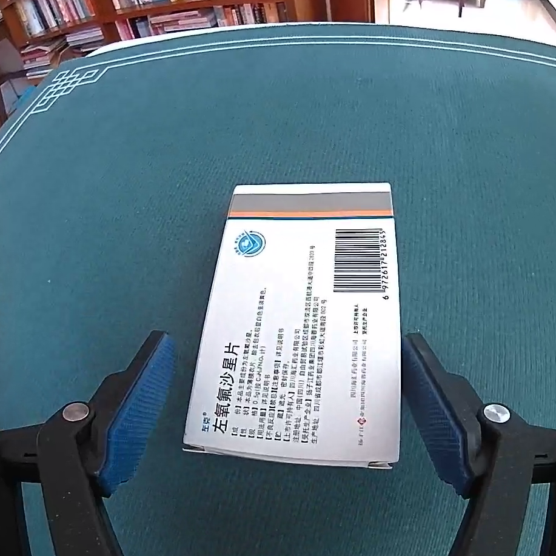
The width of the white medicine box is 62 mm.
